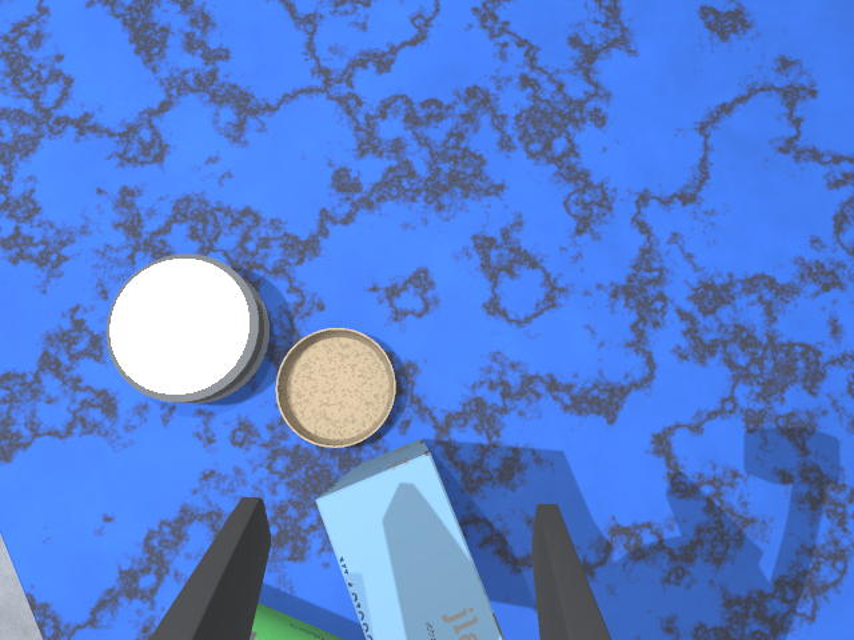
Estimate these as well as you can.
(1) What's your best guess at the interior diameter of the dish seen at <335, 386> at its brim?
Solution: about 6.8 centimeters
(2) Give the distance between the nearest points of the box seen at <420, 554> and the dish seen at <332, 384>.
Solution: about 1.2 centimeters
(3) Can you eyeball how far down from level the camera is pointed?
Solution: about 80°
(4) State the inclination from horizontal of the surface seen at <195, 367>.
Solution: about 0°
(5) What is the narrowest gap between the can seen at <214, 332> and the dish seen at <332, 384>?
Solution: about 1.4 centimeters
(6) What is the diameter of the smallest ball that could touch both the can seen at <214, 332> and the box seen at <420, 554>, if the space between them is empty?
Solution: about 8.3 centimeters
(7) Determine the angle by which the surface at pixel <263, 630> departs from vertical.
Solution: about 30°
